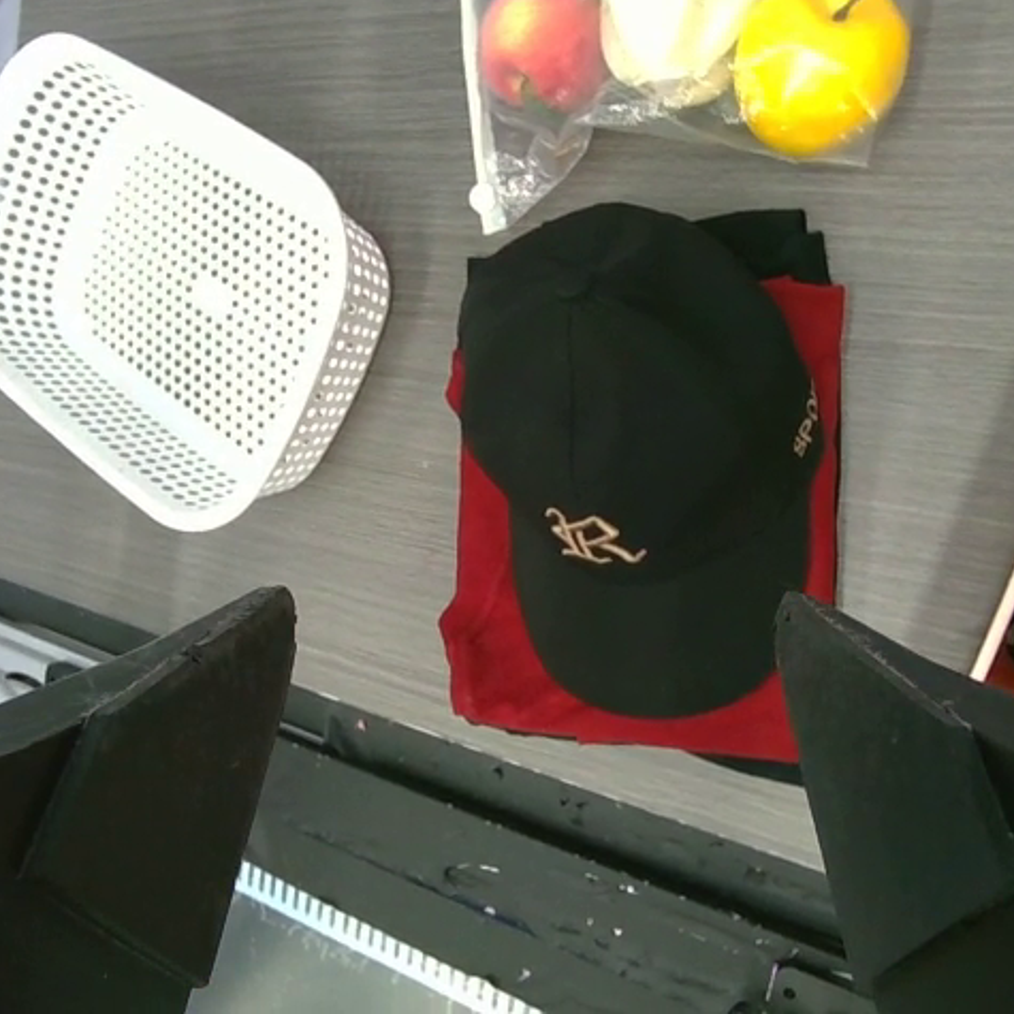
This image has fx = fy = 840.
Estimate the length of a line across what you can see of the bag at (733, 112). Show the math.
Physical span ≈ 22.3 cm
Opposite edges: (470, 112), (886, 112)
Span in pixels = 886 − 470 = 416 px
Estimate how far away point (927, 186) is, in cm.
42.0
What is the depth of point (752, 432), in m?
0.370
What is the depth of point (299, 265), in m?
0.581
